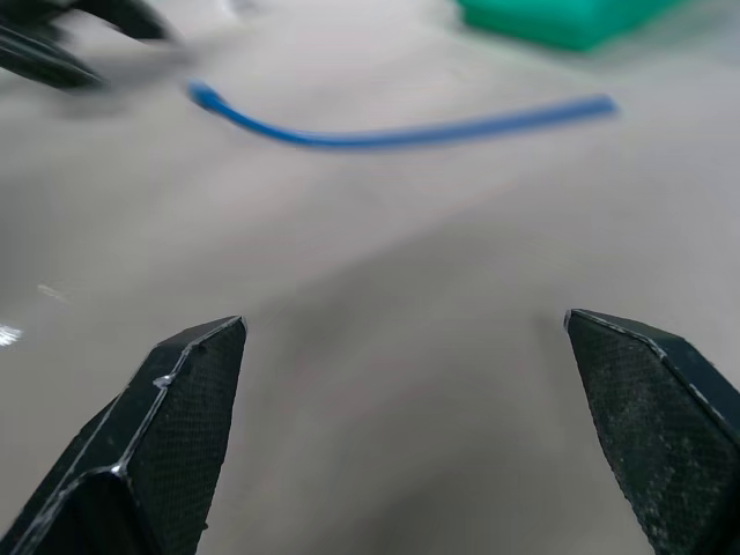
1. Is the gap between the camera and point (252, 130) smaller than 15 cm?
no
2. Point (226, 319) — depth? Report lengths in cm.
approximately 9.4 cm
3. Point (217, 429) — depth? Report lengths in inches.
approximately 3.2 in
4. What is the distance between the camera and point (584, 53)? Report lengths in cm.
approximately 22.6 cm
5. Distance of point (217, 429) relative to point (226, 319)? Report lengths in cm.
approximately 2.2 cm
